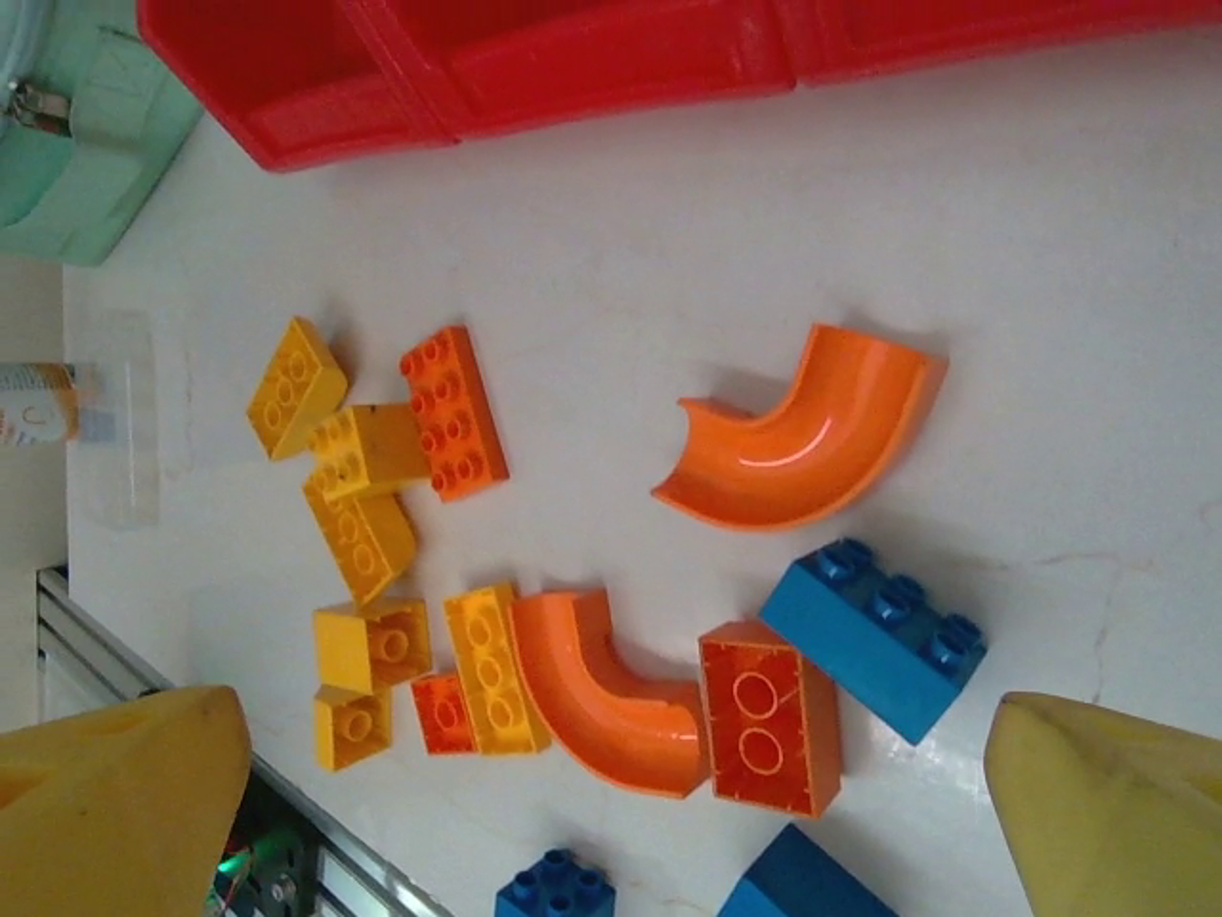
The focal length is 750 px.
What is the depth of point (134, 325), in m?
0.47
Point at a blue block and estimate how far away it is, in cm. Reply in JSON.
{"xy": [863, 621], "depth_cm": 17.9}
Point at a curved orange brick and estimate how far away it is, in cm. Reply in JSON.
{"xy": [634, 730], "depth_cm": 25.0}
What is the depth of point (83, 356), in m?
0.51
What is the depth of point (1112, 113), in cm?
16.7
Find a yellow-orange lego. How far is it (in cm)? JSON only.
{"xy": [302, 386], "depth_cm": 33.5}
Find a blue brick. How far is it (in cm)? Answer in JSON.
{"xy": [554, 889], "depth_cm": 27.1}
